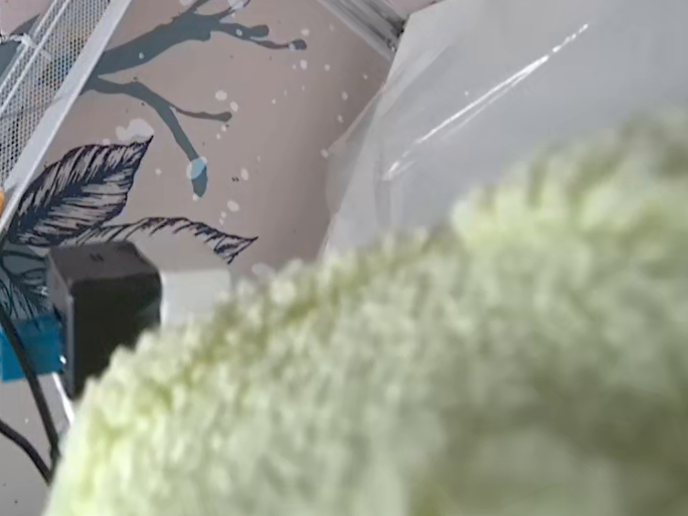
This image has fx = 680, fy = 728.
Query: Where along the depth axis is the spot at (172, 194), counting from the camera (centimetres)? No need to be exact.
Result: approx. 73 cm
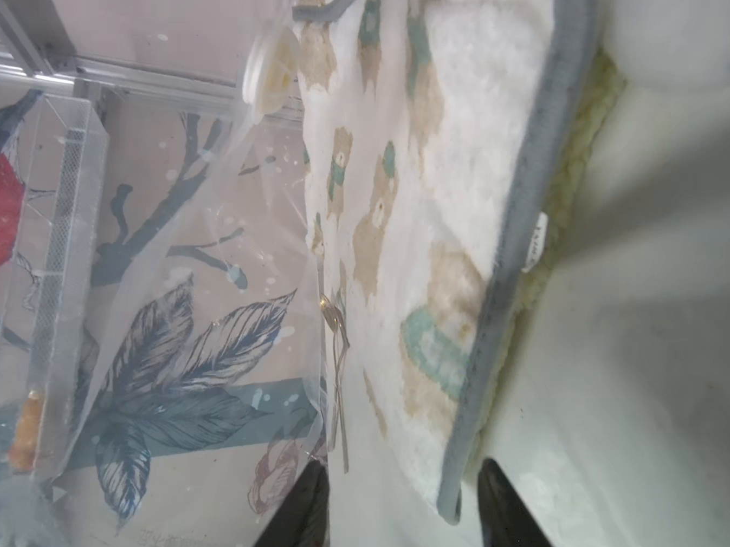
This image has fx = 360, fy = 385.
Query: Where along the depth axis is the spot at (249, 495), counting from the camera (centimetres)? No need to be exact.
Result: approx. 57 cm
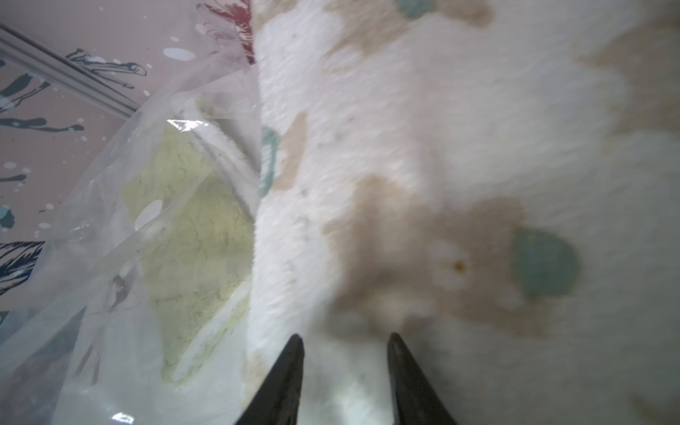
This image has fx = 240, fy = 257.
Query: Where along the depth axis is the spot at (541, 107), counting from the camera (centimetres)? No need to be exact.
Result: approx. 9 cm
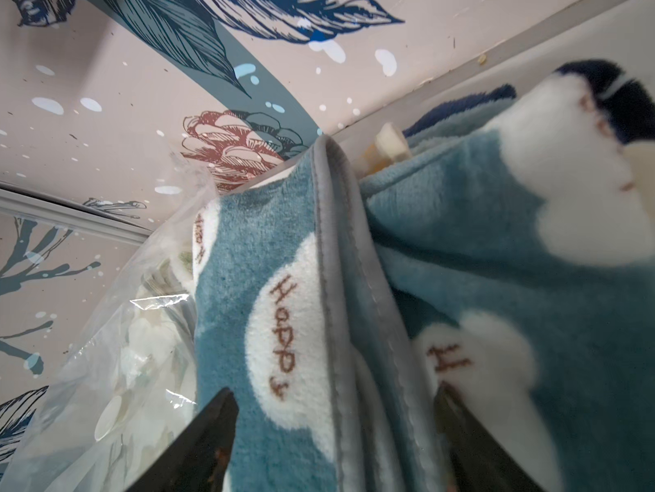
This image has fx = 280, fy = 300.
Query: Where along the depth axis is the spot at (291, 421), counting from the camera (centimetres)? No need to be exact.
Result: approx. 10 cm
